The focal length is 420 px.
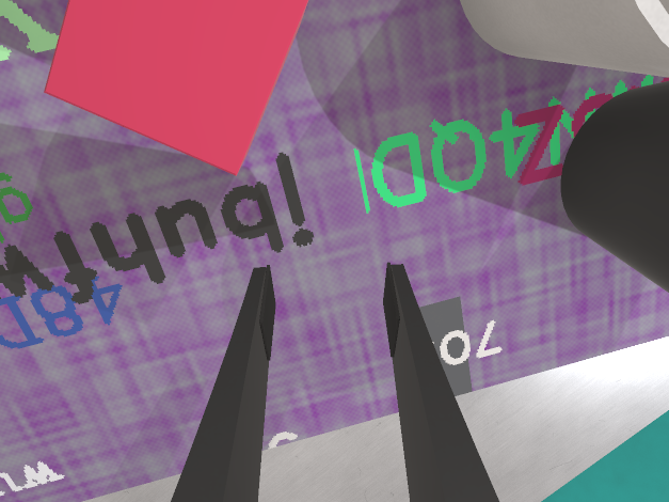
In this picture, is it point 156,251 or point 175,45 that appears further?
point 156,251

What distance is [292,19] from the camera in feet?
0.296

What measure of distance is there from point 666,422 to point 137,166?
0.542m

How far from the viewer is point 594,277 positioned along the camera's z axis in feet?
0.577

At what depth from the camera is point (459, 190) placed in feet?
0.508

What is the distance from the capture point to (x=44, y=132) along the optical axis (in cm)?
13.0

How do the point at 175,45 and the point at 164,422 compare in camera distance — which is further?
the point at 164,422

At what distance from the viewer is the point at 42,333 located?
15.1cm

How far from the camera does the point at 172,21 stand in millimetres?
87

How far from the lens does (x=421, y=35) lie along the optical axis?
13.5cm

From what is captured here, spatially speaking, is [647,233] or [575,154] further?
[575,154]

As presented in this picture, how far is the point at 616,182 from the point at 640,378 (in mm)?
124

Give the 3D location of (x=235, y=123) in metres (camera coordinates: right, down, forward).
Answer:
(-0.023, -0.029, 0.096)

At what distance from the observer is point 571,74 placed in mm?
146

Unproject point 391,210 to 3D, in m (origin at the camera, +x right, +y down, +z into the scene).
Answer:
(0.021, -0.015, 0.154)

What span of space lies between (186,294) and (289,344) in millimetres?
44

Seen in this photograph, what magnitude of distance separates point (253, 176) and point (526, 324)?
12.9 centimetres
